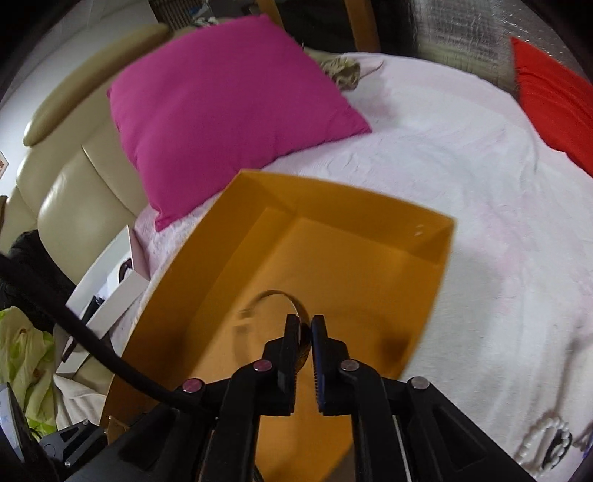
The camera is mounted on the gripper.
Is the surface at <168, 283> more than 11 cm from where the picture was taken?
Yes
Is the surface at <121, 180> at a shallower depth than the surface at <431, 150>?
No
What distance separates the surface at <189, 134> from the surface at <168, 283>? (Unit: centimeters)
19.7 cm
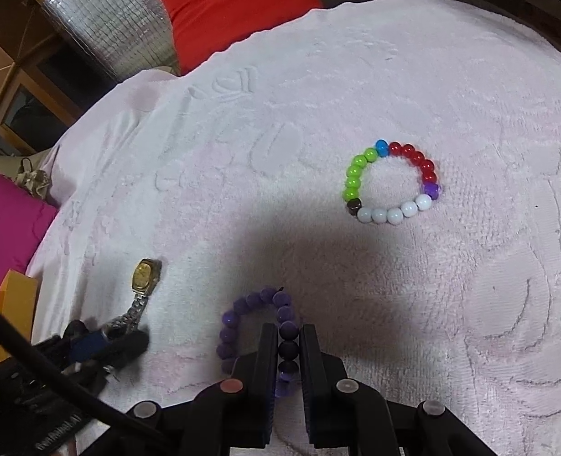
Is the surface at <69, 105> more than 40 cm from where the picture was taken?
Yes
Is the surface at <267, 91> at a shallower depth than the surface at <482, 321>?
No
What distance separates the surface at <69, 105> from the surface at <101, 237>? (Unit: centimeters)
85.9 cm
